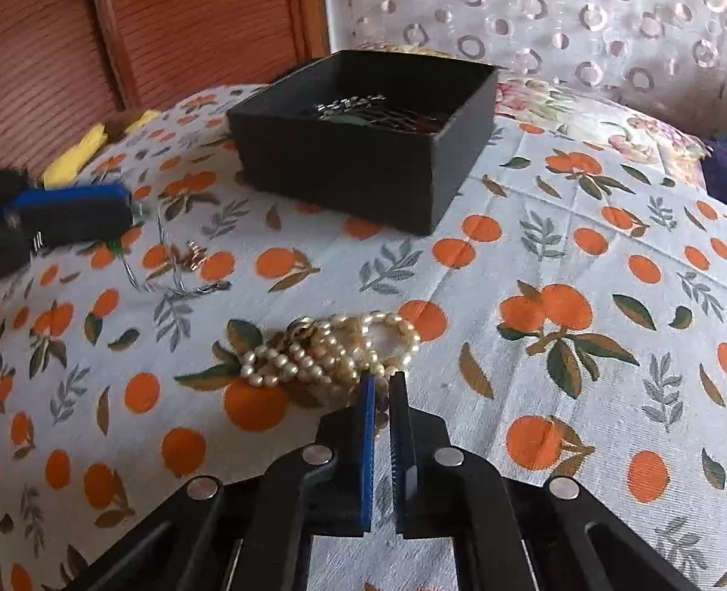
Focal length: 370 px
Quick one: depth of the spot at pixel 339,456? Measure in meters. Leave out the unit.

0.081

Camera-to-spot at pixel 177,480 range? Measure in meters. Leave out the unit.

0.117

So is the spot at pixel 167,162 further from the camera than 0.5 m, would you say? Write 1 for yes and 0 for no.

0

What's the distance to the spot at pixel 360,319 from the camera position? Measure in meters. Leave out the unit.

0.148

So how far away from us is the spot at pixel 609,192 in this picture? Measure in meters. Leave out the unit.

0.198

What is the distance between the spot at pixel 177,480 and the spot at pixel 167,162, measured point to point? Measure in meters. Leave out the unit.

0.267

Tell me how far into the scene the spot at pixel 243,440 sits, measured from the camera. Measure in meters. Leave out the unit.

0.127

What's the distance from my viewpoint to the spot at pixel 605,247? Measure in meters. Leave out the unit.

0.169

